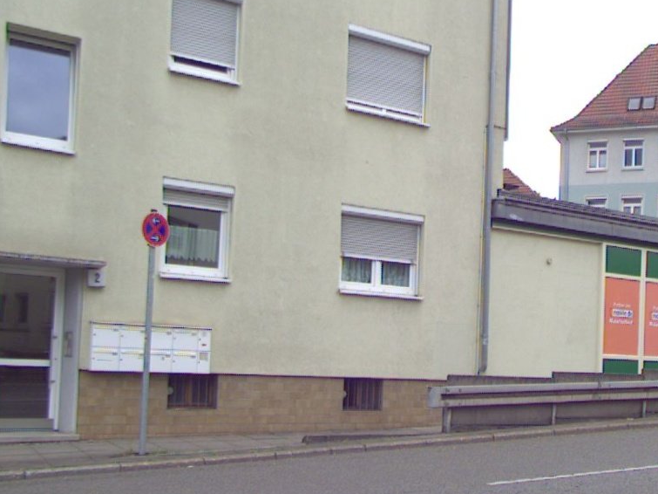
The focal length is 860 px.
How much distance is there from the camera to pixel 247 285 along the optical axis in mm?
13432

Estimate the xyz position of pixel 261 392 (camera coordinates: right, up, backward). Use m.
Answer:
(-1.04, -2.17, -13.41)

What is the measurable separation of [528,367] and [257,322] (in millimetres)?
5576

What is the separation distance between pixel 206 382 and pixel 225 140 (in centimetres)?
354

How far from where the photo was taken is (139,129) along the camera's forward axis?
1284 centimetres

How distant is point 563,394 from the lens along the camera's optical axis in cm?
1392

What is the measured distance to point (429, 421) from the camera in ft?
46.8

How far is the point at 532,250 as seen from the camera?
16209 millimetres

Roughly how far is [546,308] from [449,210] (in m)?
2.85

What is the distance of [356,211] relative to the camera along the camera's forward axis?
14575mm

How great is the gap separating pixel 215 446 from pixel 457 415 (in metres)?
3.94

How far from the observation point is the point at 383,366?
568 inches

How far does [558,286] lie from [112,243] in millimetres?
8485

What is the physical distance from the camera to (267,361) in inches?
531

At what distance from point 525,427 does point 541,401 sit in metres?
0.93

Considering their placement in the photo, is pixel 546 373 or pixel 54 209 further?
pixel 546 373

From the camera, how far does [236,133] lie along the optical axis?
13543 millimetres

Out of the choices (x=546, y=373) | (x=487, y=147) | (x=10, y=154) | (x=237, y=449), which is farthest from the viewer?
(x=487, y=147)

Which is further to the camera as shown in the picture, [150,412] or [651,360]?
[651,360]

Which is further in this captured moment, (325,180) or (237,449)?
(325,180)

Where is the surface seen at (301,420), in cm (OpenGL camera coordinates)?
(-42, -268, -1372)

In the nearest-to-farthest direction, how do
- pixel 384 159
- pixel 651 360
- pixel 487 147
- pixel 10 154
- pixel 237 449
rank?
pixel 237 449 → pixel 10 154 → pixel 384 159 → pixel 487 147 → pixel 651 360

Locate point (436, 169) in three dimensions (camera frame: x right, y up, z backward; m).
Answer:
(1.91, 1.31, -15.26)
